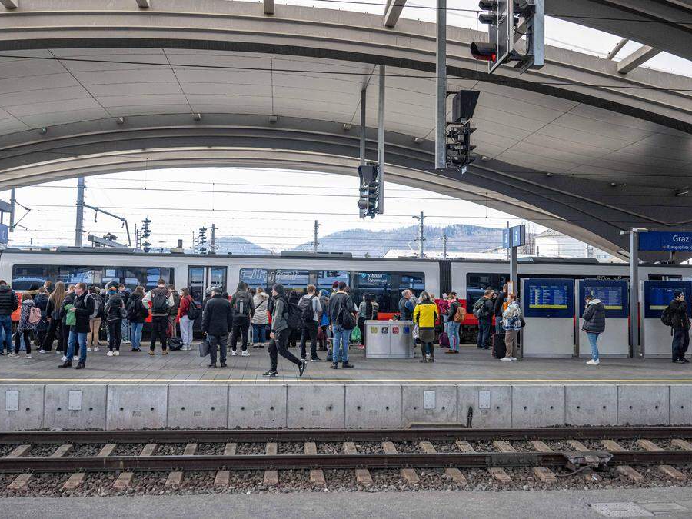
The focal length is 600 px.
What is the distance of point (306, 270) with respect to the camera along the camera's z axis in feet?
57.6

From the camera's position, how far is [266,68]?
629 inches

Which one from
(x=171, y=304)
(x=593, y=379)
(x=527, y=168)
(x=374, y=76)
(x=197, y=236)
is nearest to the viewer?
(x=593, y=379)

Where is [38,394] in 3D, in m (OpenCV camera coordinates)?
(-4.17, 1.84, 8.17)

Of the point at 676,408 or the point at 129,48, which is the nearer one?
the point at 676,408

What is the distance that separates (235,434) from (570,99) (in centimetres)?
1207

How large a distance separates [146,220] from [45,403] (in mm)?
23576

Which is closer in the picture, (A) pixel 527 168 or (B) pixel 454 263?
(B) pixel 454 263

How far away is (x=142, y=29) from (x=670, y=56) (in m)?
12.2

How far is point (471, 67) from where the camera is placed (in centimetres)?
1418

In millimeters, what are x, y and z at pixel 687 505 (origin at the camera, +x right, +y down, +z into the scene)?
(3096, 2229, 5473)

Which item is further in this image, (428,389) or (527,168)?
(527,168)

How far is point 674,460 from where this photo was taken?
7.08m

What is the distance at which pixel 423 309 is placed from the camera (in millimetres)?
12381

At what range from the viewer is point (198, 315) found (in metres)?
14.0

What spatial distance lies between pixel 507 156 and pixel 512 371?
14508 mm

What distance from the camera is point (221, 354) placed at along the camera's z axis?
10874 millimetres

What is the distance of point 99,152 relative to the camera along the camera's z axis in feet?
76.1

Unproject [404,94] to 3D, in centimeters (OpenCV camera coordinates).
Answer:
(171, -484, 1776)

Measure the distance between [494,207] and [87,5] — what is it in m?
22.8

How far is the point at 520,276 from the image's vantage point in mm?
18286

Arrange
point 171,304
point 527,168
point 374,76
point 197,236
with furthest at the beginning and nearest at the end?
point 197,236 → point 527,168 → point 374,76 → point 171,304

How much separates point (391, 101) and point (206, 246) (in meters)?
38.1
